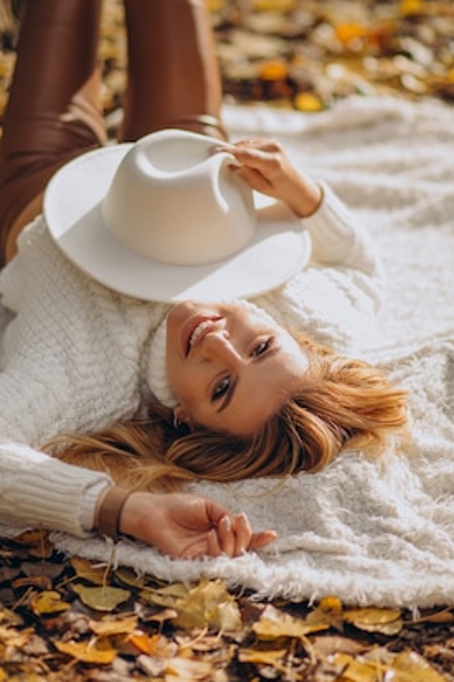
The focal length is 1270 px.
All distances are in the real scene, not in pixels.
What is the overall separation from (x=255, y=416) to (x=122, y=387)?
355 millimetres

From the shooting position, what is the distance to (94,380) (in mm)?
2925

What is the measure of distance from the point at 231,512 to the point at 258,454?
5.5 inches

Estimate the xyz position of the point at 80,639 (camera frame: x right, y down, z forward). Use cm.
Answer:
(-28, 57, 246)

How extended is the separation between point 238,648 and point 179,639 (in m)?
0.12

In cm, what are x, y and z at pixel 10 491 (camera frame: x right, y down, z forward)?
(-44, 31, 260)

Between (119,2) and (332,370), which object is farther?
(119,2)

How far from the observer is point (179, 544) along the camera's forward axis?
2.61 meters

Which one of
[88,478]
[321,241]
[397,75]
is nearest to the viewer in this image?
[88,478]

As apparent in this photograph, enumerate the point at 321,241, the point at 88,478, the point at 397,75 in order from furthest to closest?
the point at 397,75, the point at 321,241, the point at 88,478

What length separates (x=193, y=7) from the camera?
365cm

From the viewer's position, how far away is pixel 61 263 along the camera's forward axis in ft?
10.3

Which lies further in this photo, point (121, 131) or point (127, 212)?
point (121, 131)

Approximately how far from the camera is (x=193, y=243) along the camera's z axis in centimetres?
302

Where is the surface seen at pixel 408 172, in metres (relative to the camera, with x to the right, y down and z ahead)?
(0.61, -0.57, 4.25)

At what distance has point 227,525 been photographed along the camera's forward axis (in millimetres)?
2618

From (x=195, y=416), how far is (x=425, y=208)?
4.97 ft

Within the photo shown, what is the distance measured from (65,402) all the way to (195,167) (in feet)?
2.11

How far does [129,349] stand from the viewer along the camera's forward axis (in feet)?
9.72

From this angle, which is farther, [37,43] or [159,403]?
[37,43]

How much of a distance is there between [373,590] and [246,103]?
246cm

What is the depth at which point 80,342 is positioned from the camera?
9.73 feet

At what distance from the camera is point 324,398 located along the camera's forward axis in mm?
2789
